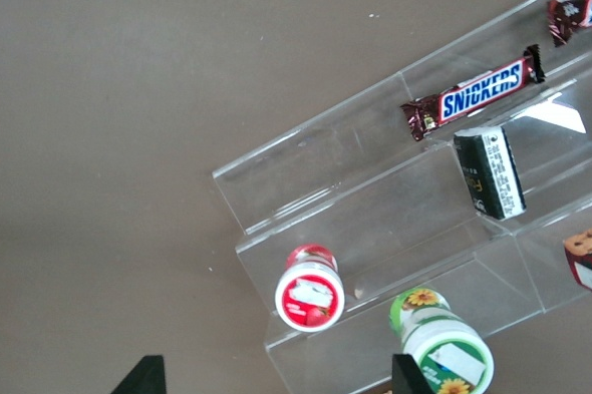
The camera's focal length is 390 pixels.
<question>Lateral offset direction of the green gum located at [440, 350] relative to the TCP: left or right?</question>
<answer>right</answer>
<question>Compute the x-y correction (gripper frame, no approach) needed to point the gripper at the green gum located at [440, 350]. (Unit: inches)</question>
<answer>right: 3.7, then down: 1.5</answer>
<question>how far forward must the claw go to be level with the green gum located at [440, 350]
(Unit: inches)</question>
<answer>3.3</answer>
